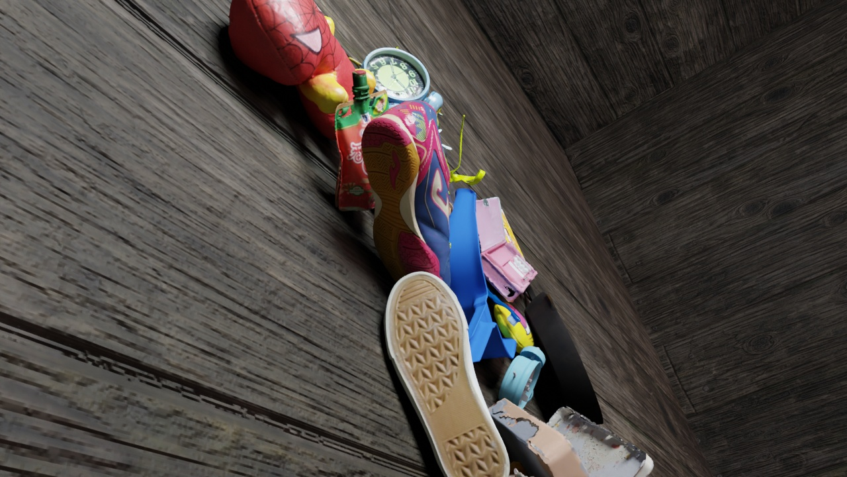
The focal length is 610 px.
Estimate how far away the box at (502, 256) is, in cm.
105.8
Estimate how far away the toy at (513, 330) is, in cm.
96.6
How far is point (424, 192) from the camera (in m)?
0.63
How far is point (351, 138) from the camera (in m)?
0.65
